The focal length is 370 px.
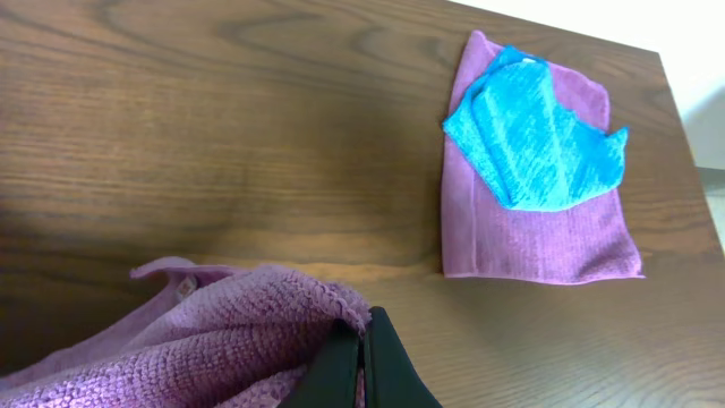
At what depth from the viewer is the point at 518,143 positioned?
41.1cm

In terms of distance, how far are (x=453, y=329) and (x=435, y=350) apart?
0.093 ft

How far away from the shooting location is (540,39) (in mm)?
517

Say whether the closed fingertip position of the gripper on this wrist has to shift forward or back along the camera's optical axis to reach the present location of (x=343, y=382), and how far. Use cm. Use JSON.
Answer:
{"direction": "back", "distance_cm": 3.6}

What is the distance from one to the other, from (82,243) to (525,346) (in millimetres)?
407

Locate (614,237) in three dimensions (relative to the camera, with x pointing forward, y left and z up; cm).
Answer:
(44.3, -31.0, -4.3)

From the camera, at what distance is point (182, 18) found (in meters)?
0.343

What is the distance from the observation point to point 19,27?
294mm

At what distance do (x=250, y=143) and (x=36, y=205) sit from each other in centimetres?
16.3

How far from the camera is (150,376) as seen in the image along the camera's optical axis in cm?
10.1

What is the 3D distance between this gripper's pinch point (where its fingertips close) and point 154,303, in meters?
0.227

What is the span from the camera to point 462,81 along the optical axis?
16.82 inches

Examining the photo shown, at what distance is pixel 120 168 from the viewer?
0.958 feet

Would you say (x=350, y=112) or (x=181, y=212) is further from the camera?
(x=350, y=112)

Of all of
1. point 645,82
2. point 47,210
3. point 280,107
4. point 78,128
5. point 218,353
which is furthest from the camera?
point 645,82

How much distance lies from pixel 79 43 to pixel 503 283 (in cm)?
45.2

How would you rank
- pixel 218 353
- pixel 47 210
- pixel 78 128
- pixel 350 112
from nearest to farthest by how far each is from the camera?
pixel 218 353 → pixel 47 210 → pixel 78 128 → pixel 350 112

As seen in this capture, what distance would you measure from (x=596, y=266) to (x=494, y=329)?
154 millimetres

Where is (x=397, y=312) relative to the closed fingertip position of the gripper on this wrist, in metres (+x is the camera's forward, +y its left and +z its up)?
(0.243, -0.035, -0.066)

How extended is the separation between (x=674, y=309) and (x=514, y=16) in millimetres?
445

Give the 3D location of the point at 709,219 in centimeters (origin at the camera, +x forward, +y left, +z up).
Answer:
(53.9, -51.9, -2.5)

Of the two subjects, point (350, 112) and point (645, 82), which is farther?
point (645, 82)

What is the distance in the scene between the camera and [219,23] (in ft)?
1.164

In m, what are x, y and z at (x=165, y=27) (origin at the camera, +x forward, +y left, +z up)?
(0.335, 0.178, 0.160)

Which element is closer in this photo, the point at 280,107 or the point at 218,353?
the point at 218,353

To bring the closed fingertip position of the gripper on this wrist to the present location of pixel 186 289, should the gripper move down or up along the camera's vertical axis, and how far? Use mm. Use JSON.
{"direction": "down", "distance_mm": 28}

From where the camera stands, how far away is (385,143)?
382 millimetres
